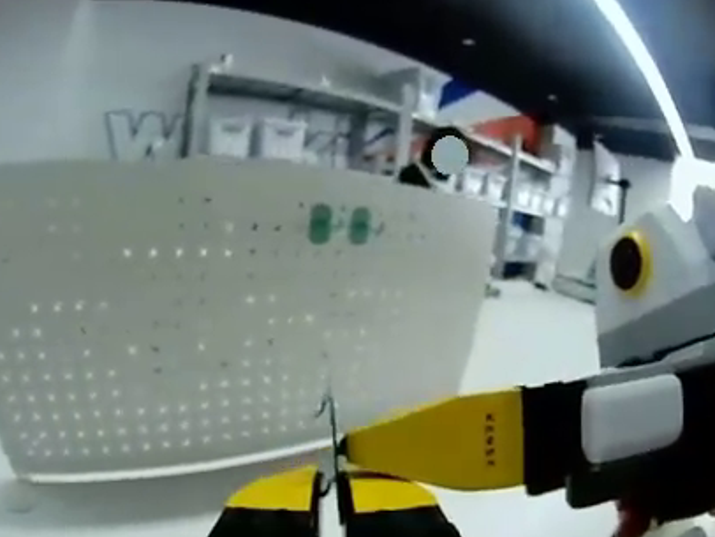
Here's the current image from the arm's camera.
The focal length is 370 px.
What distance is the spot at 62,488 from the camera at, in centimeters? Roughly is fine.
Approximately 28 cm.
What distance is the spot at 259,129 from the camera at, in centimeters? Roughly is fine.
Approximately 213 cm.
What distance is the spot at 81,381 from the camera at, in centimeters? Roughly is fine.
Approximately 30 cm.
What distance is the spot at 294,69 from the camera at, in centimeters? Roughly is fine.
Approximately 276 cm.
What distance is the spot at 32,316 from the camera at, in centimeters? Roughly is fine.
Approximately 26 cm.
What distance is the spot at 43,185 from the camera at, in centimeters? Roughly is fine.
Approximately 24 cm.
